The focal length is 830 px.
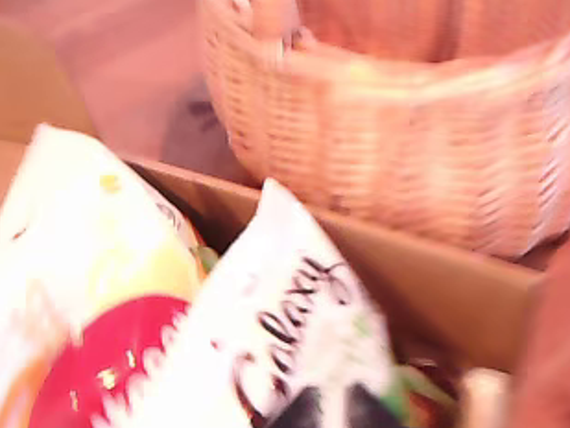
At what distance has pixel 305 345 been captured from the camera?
0.975 ft

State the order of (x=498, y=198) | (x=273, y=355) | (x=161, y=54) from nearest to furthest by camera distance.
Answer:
1. (x=273, y=355)
2. (x=498, y=198)
3. (x=161, y=54)

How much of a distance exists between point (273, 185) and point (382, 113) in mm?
52

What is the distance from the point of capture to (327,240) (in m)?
0.333

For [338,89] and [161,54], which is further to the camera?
[161,54]

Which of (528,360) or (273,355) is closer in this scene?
(273,355)

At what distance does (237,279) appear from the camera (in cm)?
30.5

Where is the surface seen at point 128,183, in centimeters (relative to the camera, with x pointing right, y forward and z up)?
(-6.0, 31.9, 1.2)

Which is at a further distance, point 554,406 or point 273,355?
point 554,406

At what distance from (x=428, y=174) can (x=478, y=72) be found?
0.046m

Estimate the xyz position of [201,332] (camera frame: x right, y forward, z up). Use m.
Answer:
(-0.029, 0.288, -0.041)

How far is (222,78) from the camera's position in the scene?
383 mm

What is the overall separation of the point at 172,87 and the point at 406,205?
217mm

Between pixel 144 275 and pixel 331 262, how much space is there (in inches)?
2.86

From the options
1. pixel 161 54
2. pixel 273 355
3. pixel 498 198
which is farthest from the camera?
pixel 161 54

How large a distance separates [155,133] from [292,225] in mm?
190

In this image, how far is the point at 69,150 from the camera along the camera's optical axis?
355 millimetres

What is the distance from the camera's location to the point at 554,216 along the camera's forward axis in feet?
1.241

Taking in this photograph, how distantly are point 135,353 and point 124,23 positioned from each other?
1.117 feet

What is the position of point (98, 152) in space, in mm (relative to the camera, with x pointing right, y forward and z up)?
(-78, 354, 26)

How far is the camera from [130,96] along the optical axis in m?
0.517

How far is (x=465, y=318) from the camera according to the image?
35.4 cm

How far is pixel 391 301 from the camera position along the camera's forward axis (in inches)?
14.65
